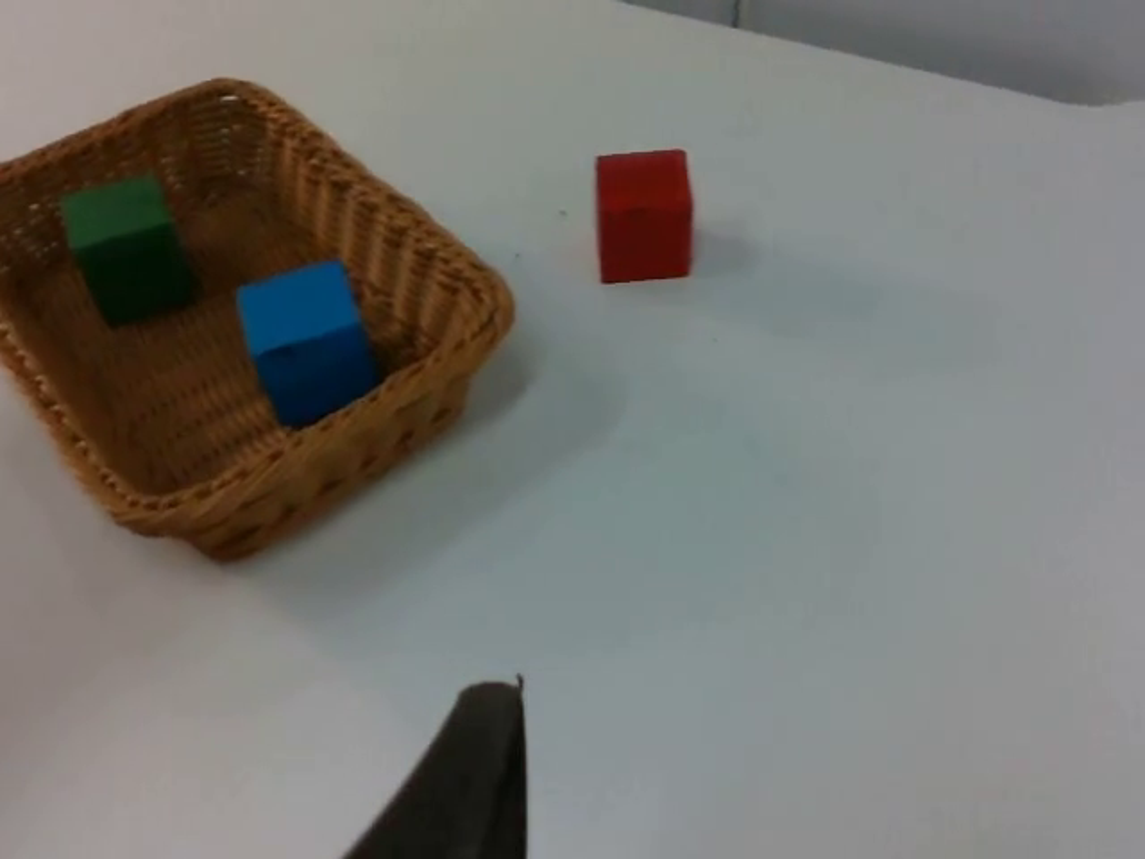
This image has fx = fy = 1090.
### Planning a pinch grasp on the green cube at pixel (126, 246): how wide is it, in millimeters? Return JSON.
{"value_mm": 50}

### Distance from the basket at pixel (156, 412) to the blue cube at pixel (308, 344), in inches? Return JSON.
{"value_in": 4.0}

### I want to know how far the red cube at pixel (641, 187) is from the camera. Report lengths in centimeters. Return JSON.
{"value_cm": 56.3}

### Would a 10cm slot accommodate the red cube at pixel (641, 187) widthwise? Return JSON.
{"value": true}

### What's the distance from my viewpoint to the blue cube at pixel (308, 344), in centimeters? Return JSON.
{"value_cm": 48.6}

